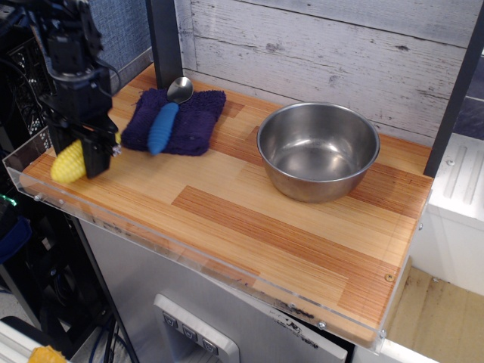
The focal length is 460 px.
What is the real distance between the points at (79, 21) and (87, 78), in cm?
5.8
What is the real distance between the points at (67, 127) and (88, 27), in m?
0.113
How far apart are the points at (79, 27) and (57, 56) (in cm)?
3.5
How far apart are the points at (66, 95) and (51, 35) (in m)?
0.057
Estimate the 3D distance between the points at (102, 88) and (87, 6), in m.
0.082
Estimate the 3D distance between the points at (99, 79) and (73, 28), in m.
0.051
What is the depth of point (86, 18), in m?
0.397
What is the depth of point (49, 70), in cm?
42.3
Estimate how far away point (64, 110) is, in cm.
45.0
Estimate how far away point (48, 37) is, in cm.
40.4
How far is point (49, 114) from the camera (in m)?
0.483
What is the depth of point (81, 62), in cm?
41.8
